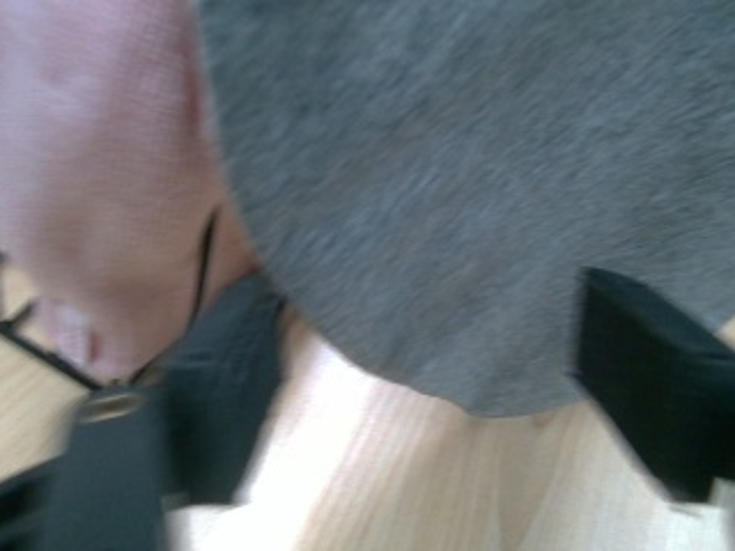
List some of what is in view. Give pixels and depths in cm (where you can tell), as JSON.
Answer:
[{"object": "grey cloth", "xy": [536, 173]}, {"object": "pink hat", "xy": [86, 173], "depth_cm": 11.4}]

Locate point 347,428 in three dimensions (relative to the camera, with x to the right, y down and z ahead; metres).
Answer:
(-0.009, 0.067, 0.219)

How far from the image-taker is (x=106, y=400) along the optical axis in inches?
2.66

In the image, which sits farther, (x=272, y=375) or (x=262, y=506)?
(x=262, y=506)

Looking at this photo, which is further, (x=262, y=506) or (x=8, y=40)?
(x=262, y=506)

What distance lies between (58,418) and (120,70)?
0.17m

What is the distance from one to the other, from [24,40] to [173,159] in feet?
0.11

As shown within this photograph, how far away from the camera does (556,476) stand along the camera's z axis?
0.713ft

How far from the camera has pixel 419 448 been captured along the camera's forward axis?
0.22m

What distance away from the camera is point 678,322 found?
73 millimetres

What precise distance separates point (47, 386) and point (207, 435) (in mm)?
184

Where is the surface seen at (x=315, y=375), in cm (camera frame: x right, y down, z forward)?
(-2.4, 4.6, 22.9)

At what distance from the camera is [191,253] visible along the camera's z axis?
150 mm

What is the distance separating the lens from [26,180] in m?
0.12

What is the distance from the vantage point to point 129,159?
11.0 cm

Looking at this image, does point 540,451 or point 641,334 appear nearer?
point 641,334

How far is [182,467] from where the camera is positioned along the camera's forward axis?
7.4 centimetres

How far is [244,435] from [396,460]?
0.15 meters
